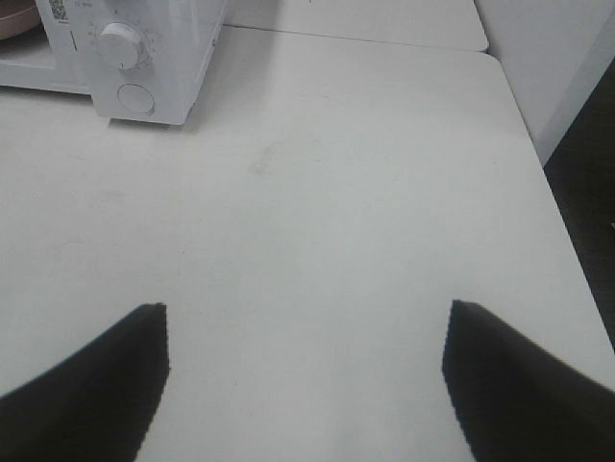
Q1. I want to point straight at the microwave near (154, 48). In my camera view, up or down? Answer in a sentence.
A1. That's a move up.

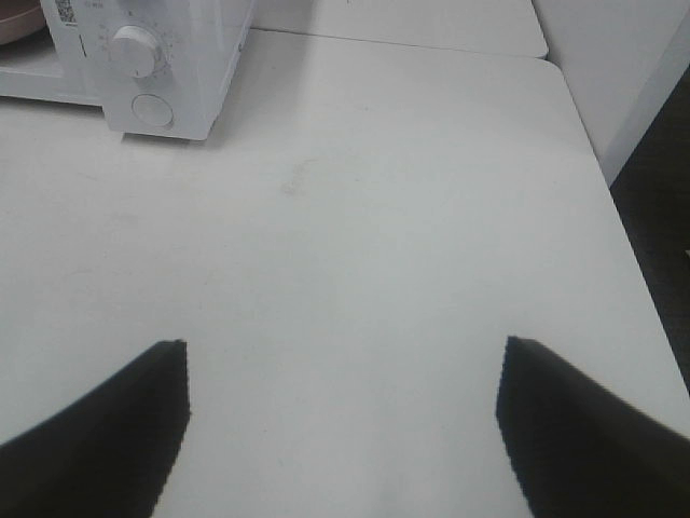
Q2. I want to point straight at the knob near (137, 49). In my camera view, up or down? Answer in a sentence.
A2. That's a move up.

